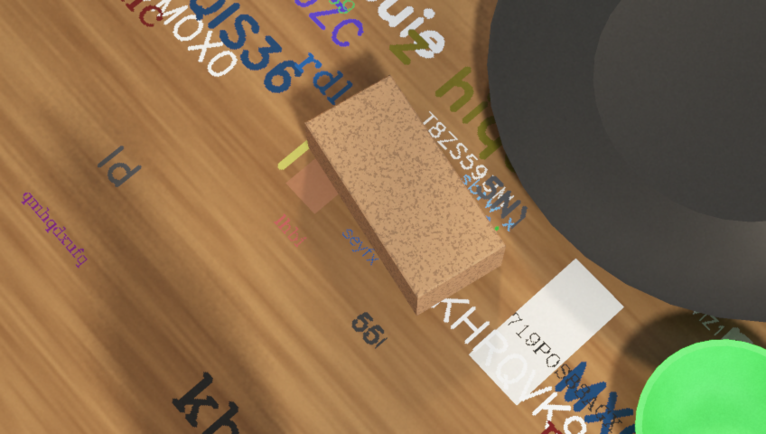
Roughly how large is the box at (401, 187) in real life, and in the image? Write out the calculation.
Real size ≈ 10.6 cm
Endpoints: (345, 100), (464, 286)
Size in pixels = √((464 − 345)² + (286 − 100)²) = 221 px
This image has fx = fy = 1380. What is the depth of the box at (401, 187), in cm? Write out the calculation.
Depth = focal length × real size / size in pixels = 1380 × 10.6 / 221 = 66.2 cm
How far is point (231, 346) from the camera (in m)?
0.659
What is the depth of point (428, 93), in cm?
70.1
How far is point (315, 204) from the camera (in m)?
0.682
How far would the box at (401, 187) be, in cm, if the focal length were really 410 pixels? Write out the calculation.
Depth = focal length × real size / size in pixels = 410 × 10.6 / 221 = 19.7 cm
